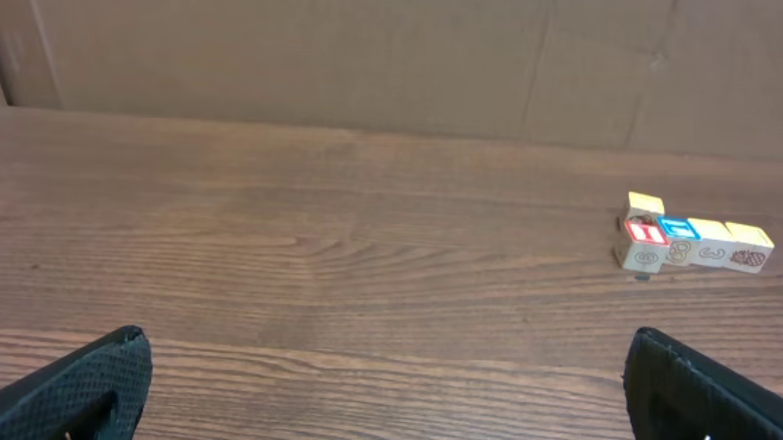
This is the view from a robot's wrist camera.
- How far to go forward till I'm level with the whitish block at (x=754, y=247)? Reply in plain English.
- The gripper's remaining advance to be level with the whitish block at (x=754, y=247) is 256 millimetres.
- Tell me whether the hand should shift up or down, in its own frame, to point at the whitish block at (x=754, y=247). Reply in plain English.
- To aim directly at the whitish block at (x=754, y=247), the end effector must shift, in its own frame, down.
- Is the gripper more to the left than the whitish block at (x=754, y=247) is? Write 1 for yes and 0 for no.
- 1
